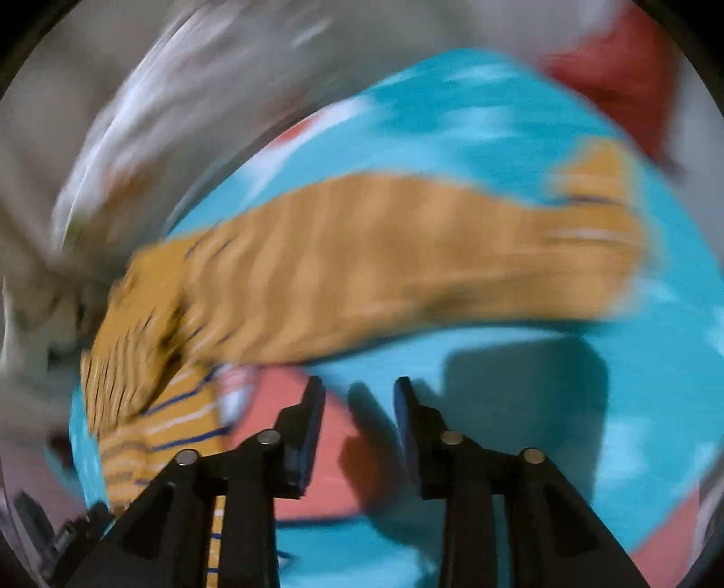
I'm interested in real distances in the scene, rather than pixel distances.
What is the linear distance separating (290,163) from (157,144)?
0.584 feet

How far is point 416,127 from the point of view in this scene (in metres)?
0.201

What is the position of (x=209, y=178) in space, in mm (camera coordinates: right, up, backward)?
(-199, 177, -304)

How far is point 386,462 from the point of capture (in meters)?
0.136

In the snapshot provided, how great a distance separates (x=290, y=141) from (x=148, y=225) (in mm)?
251

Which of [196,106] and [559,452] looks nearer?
[559,452]

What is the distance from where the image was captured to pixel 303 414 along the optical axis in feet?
0.310

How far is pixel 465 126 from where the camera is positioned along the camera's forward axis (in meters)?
0.182

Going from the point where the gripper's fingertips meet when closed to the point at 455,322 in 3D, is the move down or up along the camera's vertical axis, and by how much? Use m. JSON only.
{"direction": "up", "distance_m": 0.030}

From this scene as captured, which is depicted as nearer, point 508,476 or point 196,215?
point 508,476

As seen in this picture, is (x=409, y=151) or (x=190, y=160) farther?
(x=190, y=160)

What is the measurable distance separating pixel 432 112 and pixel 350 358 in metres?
0.225

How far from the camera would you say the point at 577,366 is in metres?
0.108

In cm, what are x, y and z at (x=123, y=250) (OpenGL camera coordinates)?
(-39.7, 10.3, -33.8)

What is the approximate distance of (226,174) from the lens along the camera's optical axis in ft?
1.018

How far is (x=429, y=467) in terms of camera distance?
0.227 feet

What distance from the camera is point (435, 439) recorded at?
3.05 inches

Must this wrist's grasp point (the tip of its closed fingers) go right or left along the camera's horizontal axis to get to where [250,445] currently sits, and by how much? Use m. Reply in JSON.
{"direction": "left", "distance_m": 0.033}

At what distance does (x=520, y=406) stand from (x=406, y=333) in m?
0.074

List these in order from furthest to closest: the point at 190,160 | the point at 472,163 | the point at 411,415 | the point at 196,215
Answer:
the point at 196,215 → the point at 190,160 → the point at 472,163 → the point at 411,415

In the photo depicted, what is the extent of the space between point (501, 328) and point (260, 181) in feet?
0.903

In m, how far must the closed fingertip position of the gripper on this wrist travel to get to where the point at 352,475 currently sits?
0.059

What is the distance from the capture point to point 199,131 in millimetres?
238

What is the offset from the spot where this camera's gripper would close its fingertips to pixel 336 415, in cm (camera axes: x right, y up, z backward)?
(-1.4, -2.5, -2.6)

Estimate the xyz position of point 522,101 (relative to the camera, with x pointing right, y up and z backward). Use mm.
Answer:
(153, 195, -169)

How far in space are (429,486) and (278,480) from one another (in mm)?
42

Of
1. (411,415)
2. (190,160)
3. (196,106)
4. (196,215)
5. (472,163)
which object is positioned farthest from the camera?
(196,215)
